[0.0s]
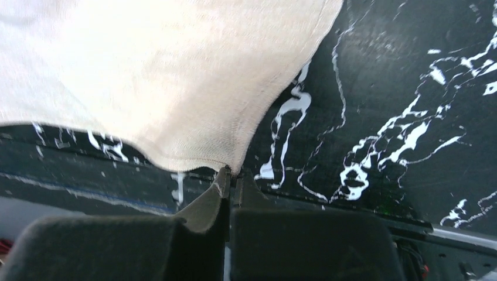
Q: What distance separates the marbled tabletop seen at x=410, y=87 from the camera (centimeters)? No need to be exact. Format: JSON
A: {"value_cm": 16}
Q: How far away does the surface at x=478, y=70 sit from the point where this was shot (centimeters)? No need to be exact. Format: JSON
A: {"value_cm": 15}
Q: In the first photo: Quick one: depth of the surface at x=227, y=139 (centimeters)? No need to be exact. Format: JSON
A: {"value_cm": 19}
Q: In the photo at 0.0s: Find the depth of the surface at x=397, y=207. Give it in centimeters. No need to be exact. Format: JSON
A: {"value_cm": 23}
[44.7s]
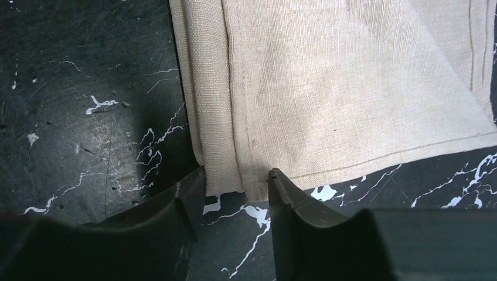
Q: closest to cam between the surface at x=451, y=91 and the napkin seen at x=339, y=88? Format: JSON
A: {"value": "napkin seen at x=339, y=88"}
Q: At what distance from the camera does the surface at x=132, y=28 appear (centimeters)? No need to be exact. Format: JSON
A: {"value_cm": 13}
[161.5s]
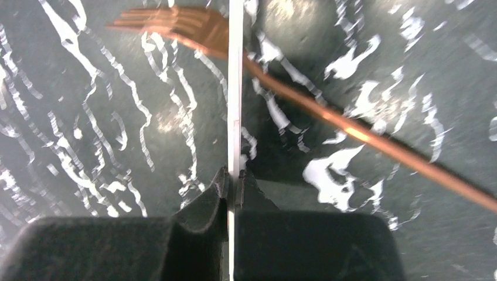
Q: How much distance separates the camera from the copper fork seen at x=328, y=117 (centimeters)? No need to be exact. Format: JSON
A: {"value_cm": 12}
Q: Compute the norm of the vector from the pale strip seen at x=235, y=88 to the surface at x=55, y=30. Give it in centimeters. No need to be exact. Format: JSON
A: {"value_cm": 11}
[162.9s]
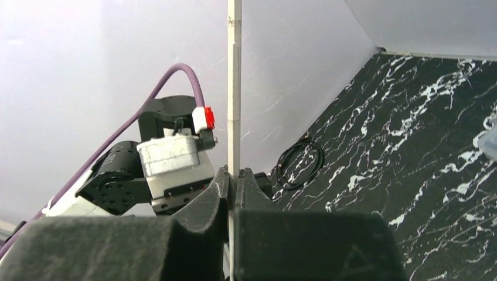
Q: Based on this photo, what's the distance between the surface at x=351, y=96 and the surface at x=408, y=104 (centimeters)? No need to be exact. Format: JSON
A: {"value_cm": 17}
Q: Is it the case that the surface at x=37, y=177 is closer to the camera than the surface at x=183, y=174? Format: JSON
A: {"value": false}
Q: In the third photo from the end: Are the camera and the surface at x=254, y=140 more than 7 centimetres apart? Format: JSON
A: {"value": true}
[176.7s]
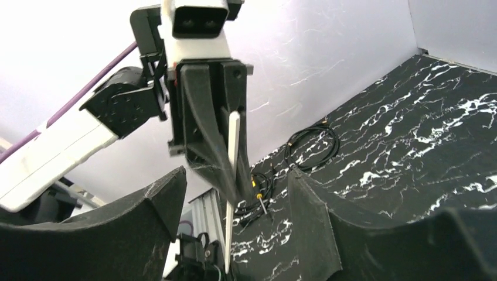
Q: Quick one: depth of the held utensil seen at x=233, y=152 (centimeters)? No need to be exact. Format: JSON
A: {"value_cm": 20}
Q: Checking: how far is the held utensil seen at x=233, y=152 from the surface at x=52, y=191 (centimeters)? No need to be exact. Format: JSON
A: {"value_cm": 36}
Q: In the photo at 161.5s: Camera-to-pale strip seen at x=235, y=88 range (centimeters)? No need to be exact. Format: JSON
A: {"value_cm": 13}
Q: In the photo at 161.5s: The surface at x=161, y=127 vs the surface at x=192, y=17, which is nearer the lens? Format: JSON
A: {"value": "surface at x=192, y=17"}
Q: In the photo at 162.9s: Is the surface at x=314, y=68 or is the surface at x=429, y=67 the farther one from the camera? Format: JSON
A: {"value": "surface at x=314, y=68"}
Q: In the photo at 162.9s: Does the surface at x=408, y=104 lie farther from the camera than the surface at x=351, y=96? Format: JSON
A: {"value": false}
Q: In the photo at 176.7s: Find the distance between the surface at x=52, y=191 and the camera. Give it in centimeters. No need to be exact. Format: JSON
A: {"value_cm": 39}
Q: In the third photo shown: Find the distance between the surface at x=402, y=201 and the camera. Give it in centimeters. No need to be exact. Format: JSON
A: {"value_cm": 13}
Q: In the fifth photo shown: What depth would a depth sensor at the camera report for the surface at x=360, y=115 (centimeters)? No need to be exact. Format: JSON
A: {"value_cm": 67}
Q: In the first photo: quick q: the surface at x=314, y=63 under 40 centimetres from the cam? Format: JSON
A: {"value": true}
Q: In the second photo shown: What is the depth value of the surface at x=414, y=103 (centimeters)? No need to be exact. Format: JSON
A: {"value_cm": 18}
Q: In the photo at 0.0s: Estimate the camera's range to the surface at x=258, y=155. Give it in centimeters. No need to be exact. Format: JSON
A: {"value_cm": 22}
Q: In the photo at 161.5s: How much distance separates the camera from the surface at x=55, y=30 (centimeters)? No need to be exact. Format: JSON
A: {"value_cm": 14}
